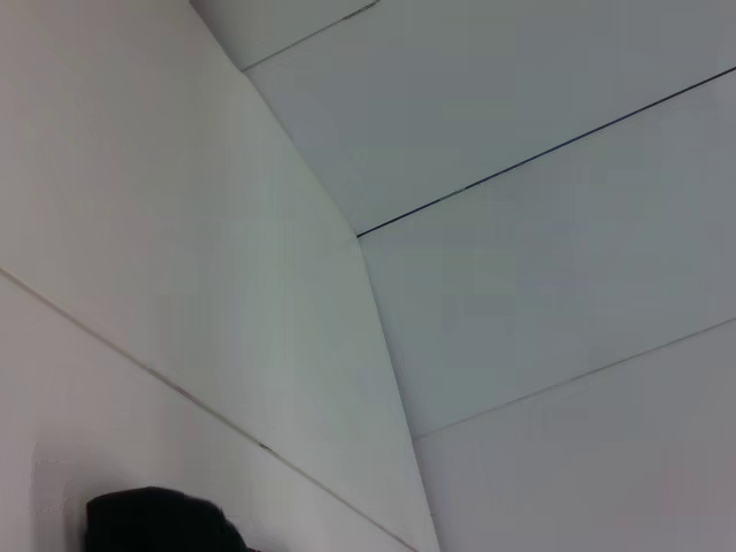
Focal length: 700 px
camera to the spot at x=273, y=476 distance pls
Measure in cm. 53.2 cm
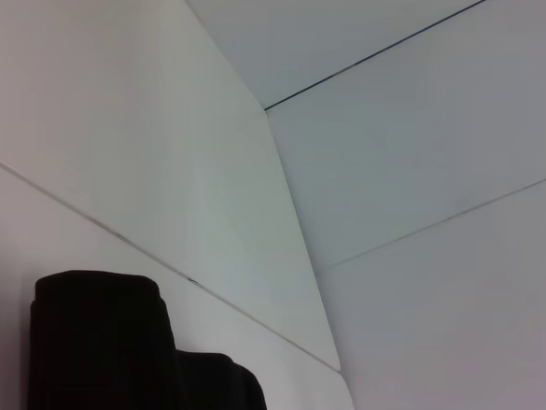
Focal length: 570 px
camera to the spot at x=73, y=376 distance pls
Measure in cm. 30.3 cm
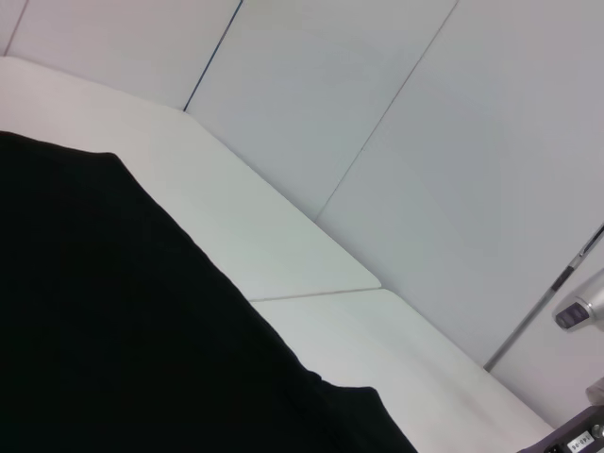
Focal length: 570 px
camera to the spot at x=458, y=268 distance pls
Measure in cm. 92.1 cm
